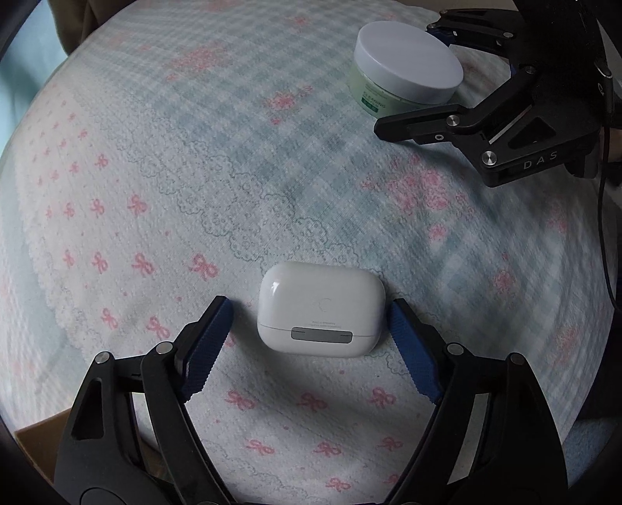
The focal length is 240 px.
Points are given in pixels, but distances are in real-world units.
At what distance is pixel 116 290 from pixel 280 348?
98 millimetres

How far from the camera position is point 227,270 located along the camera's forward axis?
0.346 feet

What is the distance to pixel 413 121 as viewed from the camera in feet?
0.338

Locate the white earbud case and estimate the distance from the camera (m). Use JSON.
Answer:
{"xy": [320, 308], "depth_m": 0.095}

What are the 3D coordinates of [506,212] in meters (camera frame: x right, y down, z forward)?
(0.125, -0.017, 0.114)

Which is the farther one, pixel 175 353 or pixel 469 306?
pixel 469 306

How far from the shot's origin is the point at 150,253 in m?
0.104

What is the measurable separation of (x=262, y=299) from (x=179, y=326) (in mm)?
47

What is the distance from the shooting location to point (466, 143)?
0.086m

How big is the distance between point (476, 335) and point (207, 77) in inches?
9.11

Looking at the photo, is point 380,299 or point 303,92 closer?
point 380,299

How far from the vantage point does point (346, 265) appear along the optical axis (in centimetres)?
10.8

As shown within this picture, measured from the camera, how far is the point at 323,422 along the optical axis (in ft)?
0.315

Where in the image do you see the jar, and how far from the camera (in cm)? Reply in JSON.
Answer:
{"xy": [408, 70], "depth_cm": 8.9}

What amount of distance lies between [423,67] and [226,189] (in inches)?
4.63

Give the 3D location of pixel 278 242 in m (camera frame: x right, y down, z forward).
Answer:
(-0.015, 0.002, 0.109)

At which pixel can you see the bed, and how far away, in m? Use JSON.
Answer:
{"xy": [218, 163], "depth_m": 0.113}

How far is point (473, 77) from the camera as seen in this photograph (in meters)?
0.133

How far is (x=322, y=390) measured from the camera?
100 millimetres

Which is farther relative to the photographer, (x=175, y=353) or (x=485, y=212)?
(x=485, y=212)
